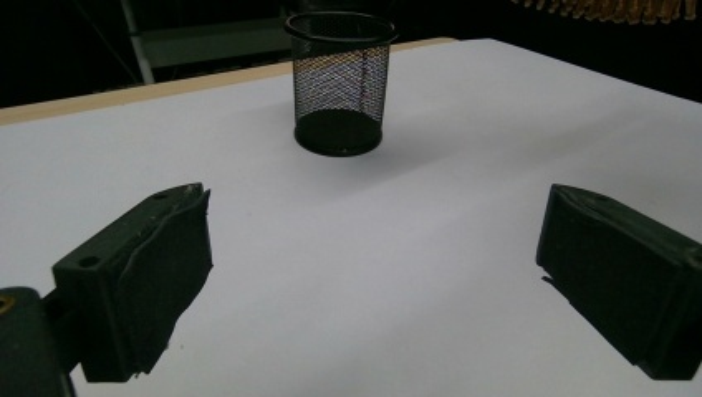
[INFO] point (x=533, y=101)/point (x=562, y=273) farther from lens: point (x=533, y=101)
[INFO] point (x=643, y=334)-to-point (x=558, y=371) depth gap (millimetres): 110
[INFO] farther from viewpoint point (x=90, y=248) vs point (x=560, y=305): point (x=560, y=305)
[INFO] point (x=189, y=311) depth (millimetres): 188
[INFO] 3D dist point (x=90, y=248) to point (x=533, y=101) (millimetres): 474
